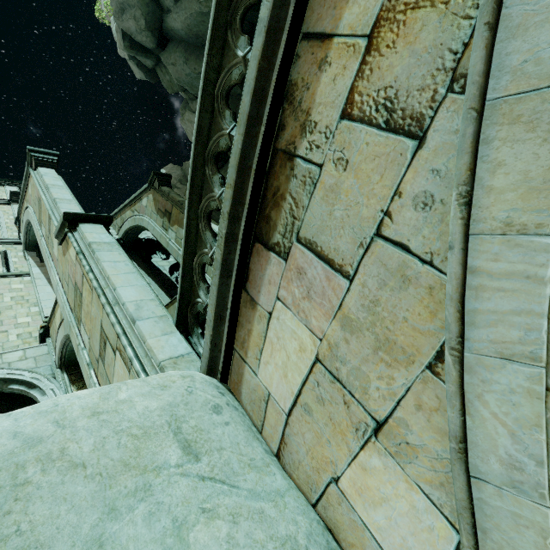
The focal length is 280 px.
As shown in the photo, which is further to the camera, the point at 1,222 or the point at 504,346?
the point at 1,222

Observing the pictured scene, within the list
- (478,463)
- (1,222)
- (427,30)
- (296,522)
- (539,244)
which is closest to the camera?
(539,244)

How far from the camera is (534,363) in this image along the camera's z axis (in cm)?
122

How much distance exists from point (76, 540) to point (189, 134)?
23.6 m

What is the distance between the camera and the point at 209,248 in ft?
11.6

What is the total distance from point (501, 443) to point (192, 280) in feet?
11.6

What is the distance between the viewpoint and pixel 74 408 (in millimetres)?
2002

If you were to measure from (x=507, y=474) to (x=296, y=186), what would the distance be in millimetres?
2127

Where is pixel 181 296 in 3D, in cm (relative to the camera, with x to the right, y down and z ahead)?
(-135, 31, 399)

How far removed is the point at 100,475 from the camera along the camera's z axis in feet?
5.65

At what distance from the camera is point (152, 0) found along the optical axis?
12617 mm

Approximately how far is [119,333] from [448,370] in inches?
152

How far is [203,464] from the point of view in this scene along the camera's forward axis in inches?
82.3

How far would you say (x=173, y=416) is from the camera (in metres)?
2.30

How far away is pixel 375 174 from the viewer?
1.77 m

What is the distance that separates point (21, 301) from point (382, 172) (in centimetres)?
1504

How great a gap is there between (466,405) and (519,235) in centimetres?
87

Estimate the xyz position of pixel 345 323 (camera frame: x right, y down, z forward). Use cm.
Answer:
(52, 35, 201)

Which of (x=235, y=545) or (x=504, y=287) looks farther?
(x=235, y=545)

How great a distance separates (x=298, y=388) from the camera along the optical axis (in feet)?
7.80

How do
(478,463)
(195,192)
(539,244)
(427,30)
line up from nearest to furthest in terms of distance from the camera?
(539,244)
(478,463)
(427,30)
(195,192)

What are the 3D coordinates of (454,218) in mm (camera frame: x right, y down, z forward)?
(873, -274, 1340)

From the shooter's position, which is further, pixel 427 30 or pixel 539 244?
pixel 427 30
